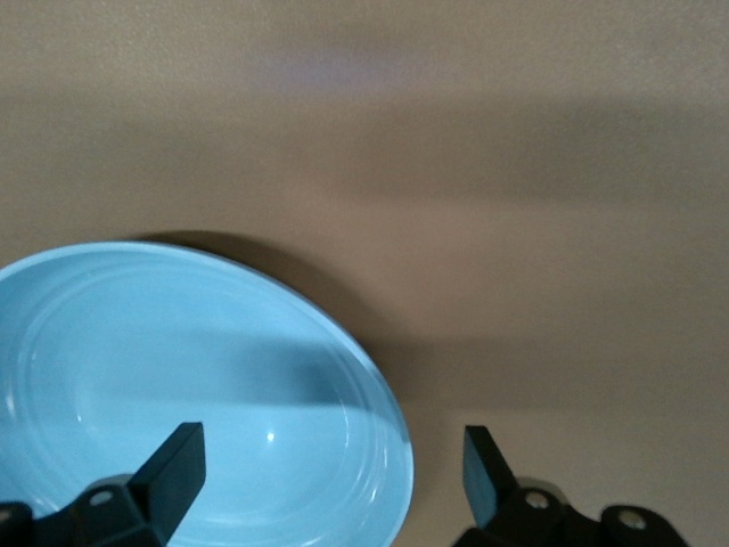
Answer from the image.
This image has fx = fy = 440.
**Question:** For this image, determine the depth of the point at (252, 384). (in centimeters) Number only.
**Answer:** 18.8

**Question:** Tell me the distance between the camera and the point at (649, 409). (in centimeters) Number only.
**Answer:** 18.7

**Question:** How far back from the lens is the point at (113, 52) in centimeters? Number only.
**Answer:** 14.5

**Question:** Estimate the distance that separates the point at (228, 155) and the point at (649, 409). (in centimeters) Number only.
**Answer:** 20.0

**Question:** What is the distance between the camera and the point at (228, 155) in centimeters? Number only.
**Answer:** 15.6

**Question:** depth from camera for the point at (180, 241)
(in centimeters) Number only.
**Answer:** 17.0

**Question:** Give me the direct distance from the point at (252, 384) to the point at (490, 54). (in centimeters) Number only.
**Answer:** 15.5

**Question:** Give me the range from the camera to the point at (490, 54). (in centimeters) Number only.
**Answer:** 13.9

